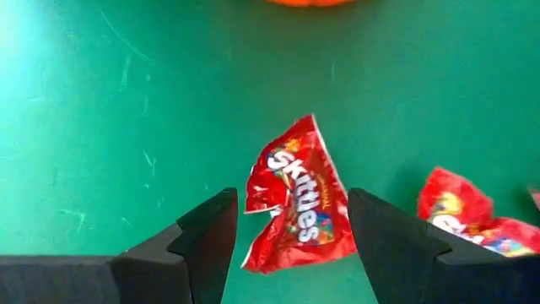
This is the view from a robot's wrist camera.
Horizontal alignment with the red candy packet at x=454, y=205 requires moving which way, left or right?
Right

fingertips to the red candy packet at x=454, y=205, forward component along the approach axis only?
Around 2.7 cm

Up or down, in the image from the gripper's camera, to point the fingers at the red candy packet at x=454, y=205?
Down

